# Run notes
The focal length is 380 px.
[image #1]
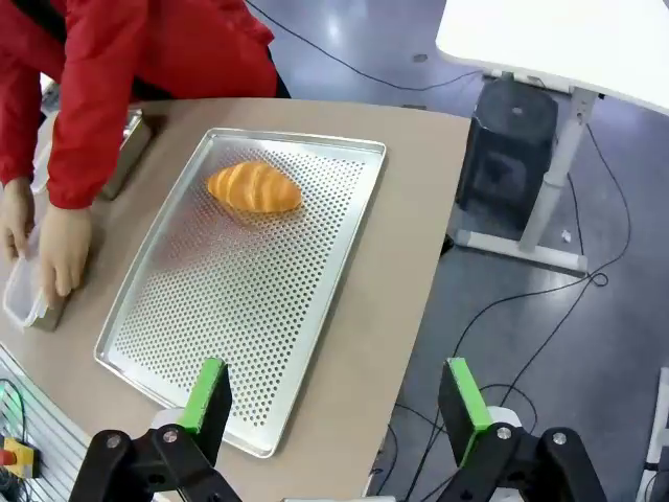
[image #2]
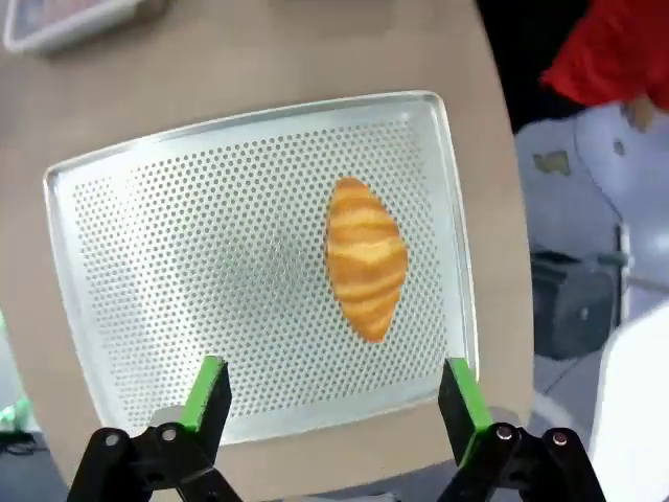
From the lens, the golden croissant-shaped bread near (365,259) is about 12.0 inches away.
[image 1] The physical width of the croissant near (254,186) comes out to 2.7 inches.
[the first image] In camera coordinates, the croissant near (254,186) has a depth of 18.1 inches.
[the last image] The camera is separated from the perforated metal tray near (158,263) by 13.0 inches.
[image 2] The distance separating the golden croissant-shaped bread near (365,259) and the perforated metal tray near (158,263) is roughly 7.6 inches.
